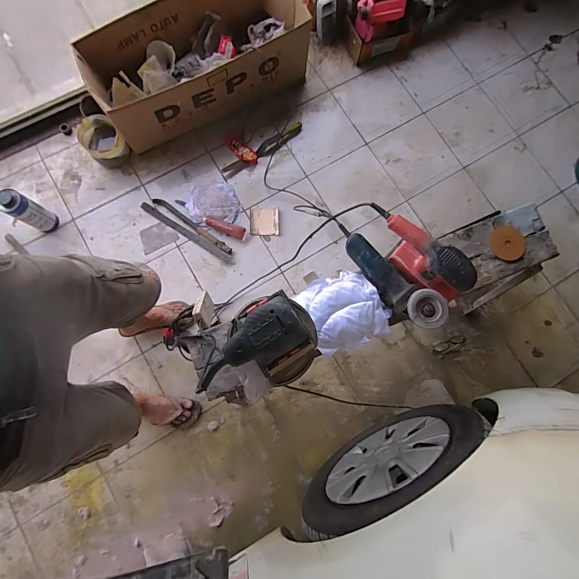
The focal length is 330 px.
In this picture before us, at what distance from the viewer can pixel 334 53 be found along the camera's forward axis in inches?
60.73

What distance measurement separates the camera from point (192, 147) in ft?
4.774

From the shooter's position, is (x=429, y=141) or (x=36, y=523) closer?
(x=36, y=523)

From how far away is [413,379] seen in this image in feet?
4.283

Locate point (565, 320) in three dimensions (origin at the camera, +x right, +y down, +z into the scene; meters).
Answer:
(1.162, 0.130, 1.396)

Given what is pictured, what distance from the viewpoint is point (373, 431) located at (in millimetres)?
1184

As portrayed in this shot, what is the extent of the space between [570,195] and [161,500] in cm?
208.4

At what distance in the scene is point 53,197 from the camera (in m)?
1.419

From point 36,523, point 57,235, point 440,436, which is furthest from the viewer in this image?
point 57,235

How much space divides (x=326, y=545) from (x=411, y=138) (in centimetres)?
151.6

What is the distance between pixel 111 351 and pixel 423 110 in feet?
5.494

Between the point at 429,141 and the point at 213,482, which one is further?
the point at 429,141

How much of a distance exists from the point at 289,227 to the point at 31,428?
107.0cm

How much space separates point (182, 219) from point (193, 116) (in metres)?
0.420

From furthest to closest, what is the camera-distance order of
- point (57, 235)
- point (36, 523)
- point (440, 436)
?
point (57, 235)
point (36, 523)
point (440, 436)

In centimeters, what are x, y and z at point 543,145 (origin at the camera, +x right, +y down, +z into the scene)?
(115.9, -65.4, 151.1)

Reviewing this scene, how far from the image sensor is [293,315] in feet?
1.626

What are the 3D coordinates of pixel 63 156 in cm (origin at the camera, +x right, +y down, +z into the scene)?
(-100.4, -59.1, 147.2)

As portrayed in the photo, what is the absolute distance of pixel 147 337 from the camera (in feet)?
4.178

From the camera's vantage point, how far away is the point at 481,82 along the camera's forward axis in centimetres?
153.0

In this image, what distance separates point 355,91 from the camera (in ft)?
5.020

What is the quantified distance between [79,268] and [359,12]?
1.513 metres

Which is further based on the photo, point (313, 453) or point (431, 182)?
point (431, 182)
